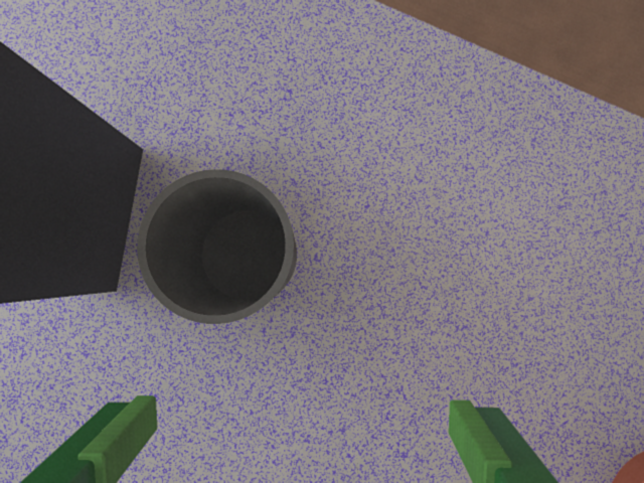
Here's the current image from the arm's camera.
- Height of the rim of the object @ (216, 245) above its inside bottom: 91 mm
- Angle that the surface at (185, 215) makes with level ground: 90°
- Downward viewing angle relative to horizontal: 85°
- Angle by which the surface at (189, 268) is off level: 90°
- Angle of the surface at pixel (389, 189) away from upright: 90°
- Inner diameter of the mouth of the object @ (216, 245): 59 mm
